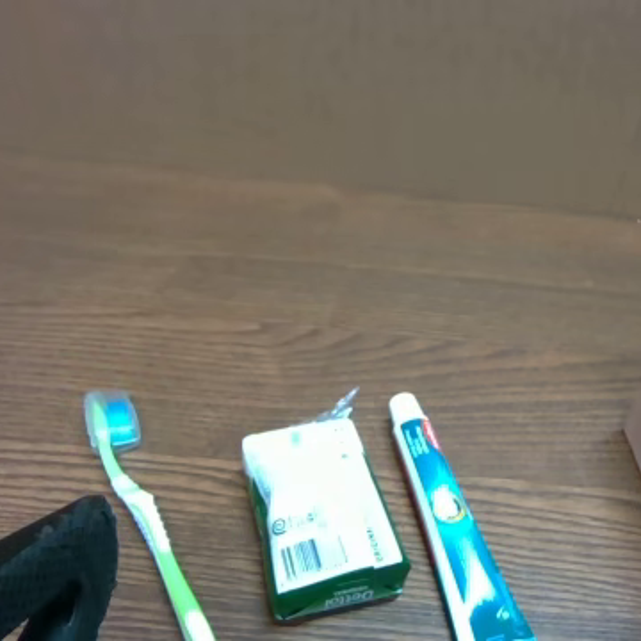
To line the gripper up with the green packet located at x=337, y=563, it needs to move 1.0 inches left.
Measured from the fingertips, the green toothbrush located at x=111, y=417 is 10.1 inches away.
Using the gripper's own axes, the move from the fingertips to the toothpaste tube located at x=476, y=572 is 1.2 inches right, 5.3 inches down and 4.1 inches forward.
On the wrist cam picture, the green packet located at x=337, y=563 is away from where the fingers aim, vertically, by 4.5 inches down.
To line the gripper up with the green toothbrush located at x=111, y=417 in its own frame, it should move 6.0 inches left and 4.1 inches down.
